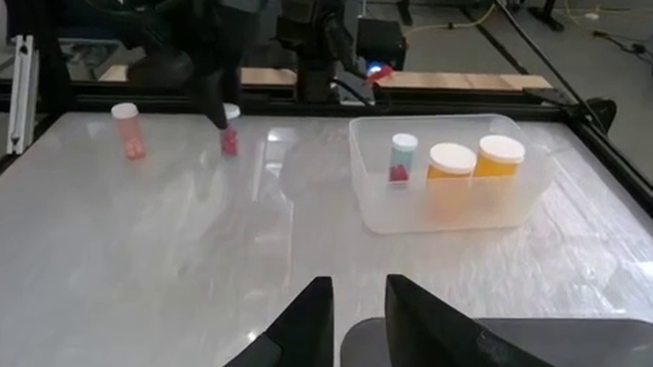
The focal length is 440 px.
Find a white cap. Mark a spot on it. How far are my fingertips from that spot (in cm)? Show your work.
Where the fingertips would meet: pixel (367, 301), depth ~ 10.9 cm
White cap: pixel (503, 150), depth ~ 42.5 cm
Forward = object depth - fingertip depth = 42.5 - 10.9 = 31.6 cm
Right of the fingertips ~ 16.3 cm
Down from the fingertips ~ -9.2 cm
Straight-line distance = sqrt(forward**2 + right**2 + down**2) = sqrt(31.6**2 + 16.3**2 + (-9.2)**2) = 36.7 cm
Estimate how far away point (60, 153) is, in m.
0.529
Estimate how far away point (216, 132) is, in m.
0.573
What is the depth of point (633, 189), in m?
0.479
